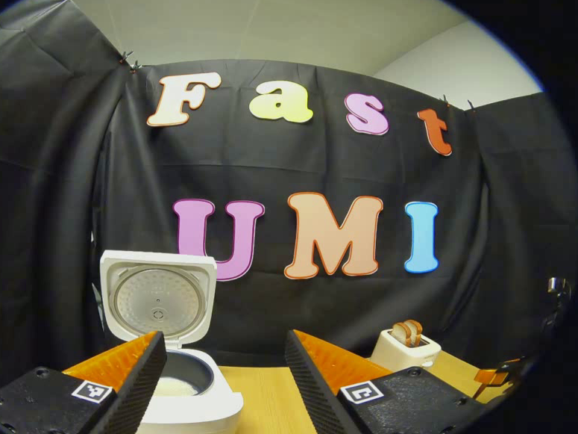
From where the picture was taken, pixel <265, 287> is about 30.8 in away.
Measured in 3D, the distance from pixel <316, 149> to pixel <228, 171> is 13.2 in.
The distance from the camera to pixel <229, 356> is 29.1 in.
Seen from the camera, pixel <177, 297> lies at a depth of 16.9 in.
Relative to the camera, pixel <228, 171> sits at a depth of 31.7 in.
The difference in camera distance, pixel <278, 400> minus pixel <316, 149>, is -15.5 in.
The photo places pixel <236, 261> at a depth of 30.7 in.
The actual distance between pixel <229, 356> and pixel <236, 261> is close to 16.9 in.
